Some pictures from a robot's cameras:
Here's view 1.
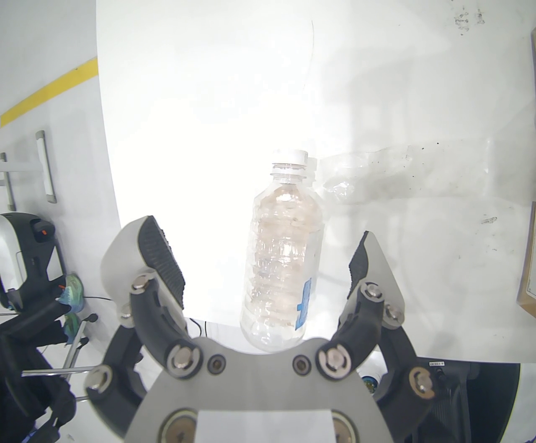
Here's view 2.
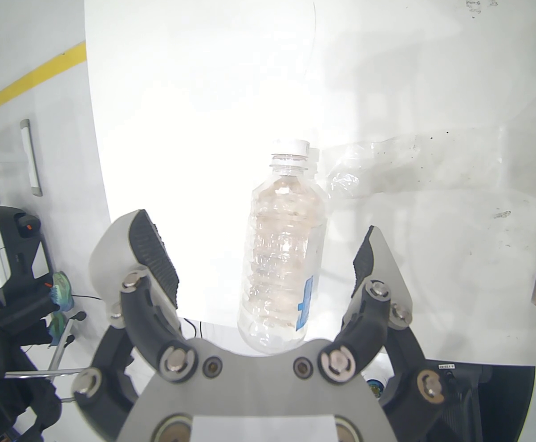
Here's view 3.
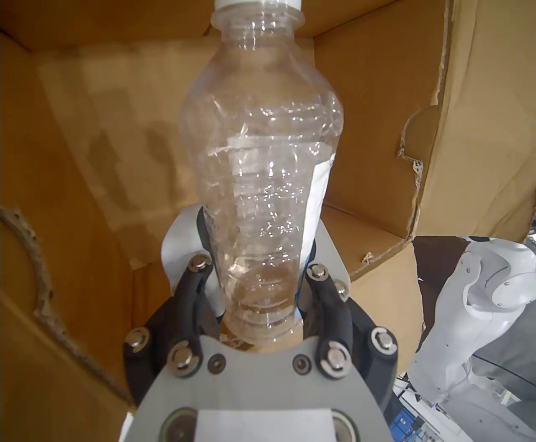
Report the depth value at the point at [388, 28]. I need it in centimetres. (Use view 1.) about 15.2 cm
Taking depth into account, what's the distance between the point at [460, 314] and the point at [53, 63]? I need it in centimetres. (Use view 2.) about 184.1 cm
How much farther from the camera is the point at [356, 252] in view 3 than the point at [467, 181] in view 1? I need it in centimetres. 6.5 cm
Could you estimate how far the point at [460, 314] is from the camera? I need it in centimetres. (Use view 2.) about 19.2 cm
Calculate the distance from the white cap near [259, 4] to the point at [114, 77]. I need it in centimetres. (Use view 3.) about 17.6 cm
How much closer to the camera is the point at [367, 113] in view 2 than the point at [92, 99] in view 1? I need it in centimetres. 84.8 cm
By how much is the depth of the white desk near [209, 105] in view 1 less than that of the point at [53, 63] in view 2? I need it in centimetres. 78.3 cm
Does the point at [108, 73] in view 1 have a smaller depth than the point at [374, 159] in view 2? no
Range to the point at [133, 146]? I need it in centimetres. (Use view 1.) about 25.6 cm
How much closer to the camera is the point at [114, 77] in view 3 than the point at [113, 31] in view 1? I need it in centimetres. 6.5 cm
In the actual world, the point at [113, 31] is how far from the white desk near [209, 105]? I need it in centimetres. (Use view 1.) about 17.9 cm
